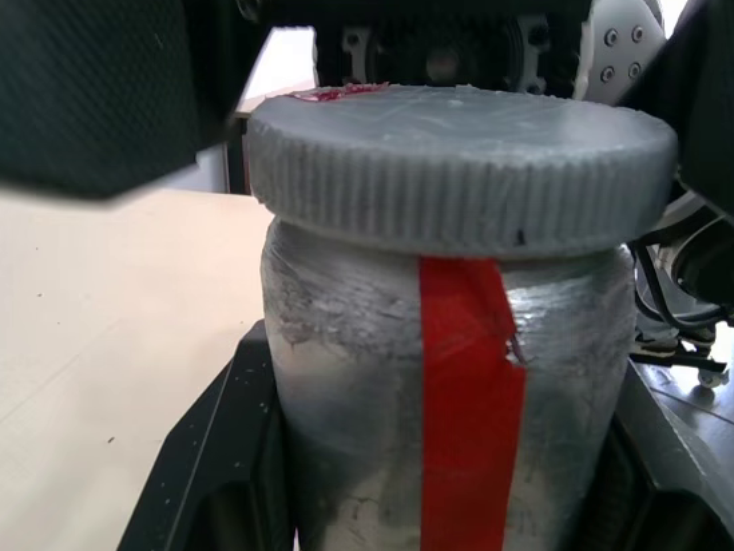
| the jar at column 447, row 409 camera distance | 5.5 cm |
| camera proximity pixel column 496, row 31 vs pixel column 155, row 0 | Pixel column 155, row 0 |
| closer one (pixel column 20, row 169, pixel column 15, row 392) | Pixel column 20, row 169 |
| pixel column 86, row 18 distance to camera | 6.7 cm |
| sensor-to-pixel column 592, row 519 distance | 6.4 cm |
| pixel column 498, row 500 depth value | 5.9 cm |
| the jar at column 447, row 409 / pixel column 496, row 31 distance | 8.1 cm |
| Euclidean pixel column 155, row 0–pixel column 592, row 519 | 8.7 cm |
